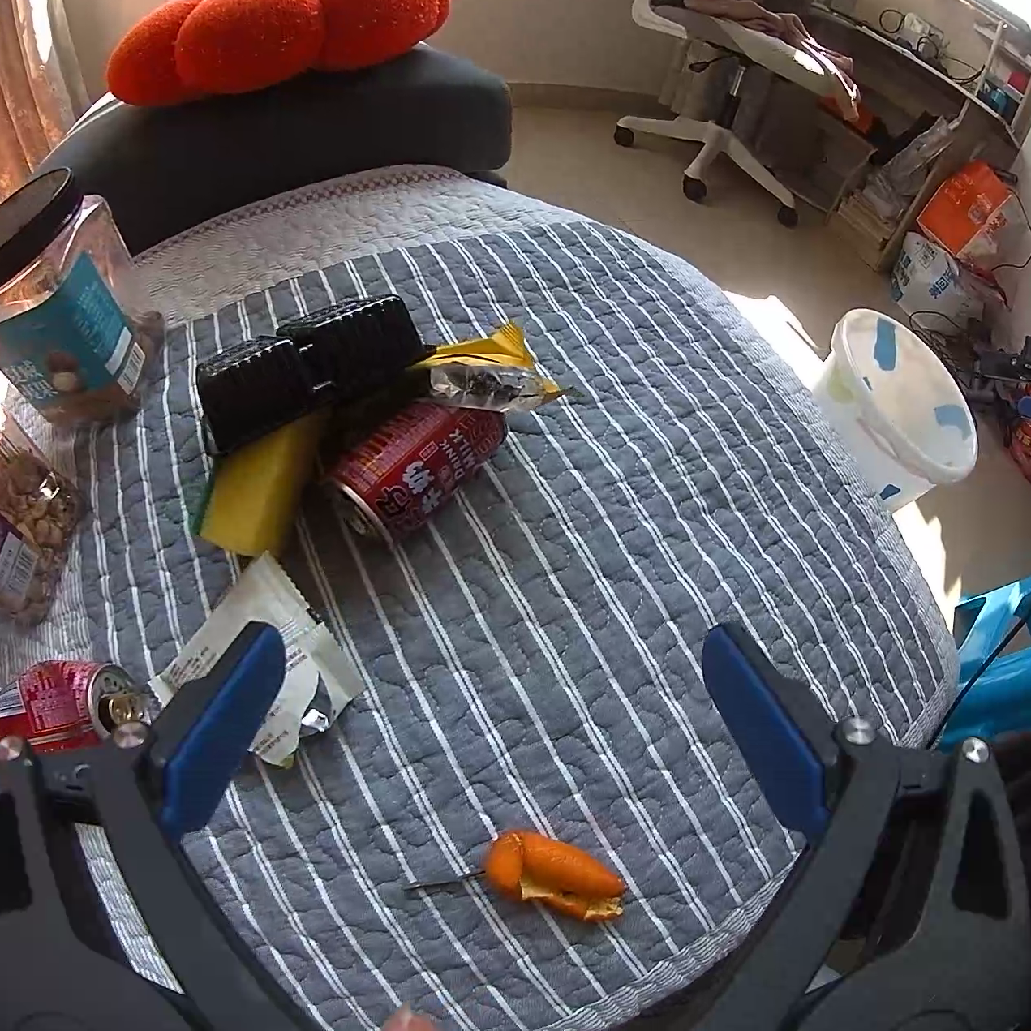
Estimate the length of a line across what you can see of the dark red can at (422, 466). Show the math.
Physical size ≈ 4.8 cm
Edges: (381, 425), (451, 495)
Size in the image = √((451 - 381)² + (495 - 425)²) = 99 px
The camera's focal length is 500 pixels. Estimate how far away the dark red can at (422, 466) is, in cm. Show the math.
Distance = focal length · physical size / size in the image = 500 · 4.8 / 99 = 24.2 cm
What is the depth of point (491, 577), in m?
0.255
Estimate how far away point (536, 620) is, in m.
0.245
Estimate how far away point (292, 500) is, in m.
0.225
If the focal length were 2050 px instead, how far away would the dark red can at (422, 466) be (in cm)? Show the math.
Distance = focal length · physical size / size in the image = 2050 · 4.8 / 99 = 99.4 cm
